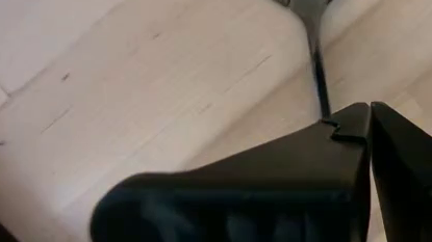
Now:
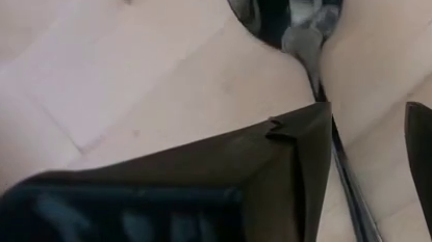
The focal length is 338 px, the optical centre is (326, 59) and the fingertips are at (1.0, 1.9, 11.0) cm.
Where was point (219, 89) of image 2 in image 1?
[149, 36]
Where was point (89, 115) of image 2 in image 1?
[18, 59]
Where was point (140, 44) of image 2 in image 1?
out of view
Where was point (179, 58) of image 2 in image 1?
[116, 2]
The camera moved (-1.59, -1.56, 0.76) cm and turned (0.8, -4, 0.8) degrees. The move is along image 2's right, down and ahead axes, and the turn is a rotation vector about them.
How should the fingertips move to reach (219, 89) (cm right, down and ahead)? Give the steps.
Same point in image 1: (149, 36)
Lens distortion: small
With the camera's turn undone = (149, 36) rotated by (-0.8, 4, -0.8) degrees = (178, 44)
Shift in y = 44 - 89 = -45 px
Pixels from centre = 44 - 59 = -15 px
Depth = (focal length × move down - pixels from centre × move ahead) / shift = (338 × (-1.56) - (-15) × 0.76) / (-45) = (-527.28 - (-11.4)) / (-45) = -515.88 / (-45) = 11.5 cm
Right of the camera = (x - centre x) × depth / focal length = (219 - 326) × 11.5 / 338 = -3.6 cm
Down from the camera = (y - centre y) × depth / focal length = (89 - 59) × 11.5 / 338 = 1.0 cm
From the fingertips = (right, down, depth) - fingertips = (-3.6, 1.0, 11.5) - (1.0, 1.9, 11.0) = (-4.6, -0.9, 0.5) cm
Between the fingers? maybe
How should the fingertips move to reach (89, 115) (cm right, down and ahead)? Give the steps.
Same point in image 1: (18, 59)
Lens distortion: small
With the camera's turn undone = (18, 59) rotated by (-0.8, 4, -0.8) degrees = (59, 67)
Shift in y = 67 - 115 = -48 px
Pixels from centre = 67 - 59 = 8 px
Depth = (focal length × move down - pixels from centre × move ahead) / shift = (338 × (-1.56) - 8 × 0.76) / (-48) = (-527.28 - 6.08) / (-48) = -533.36 / (-48) = 11.1 cm
Right of the camera = (x - centre x) × depth / focal length = (89 - 326) × 11.1 / 338 = -7.8 cm
Down from the camera = (y - centre y) × depth / focal length = (115 - 59) × 11.1 / 338 = 1.8 cm
From the fingertips = (right, down, depth) - fingertips = (-7.8, 1.8, 11.1) - (1.0, 1.9, 11.0) = (-8.8, -0.1, 0.1) cm
Between the fingers? no
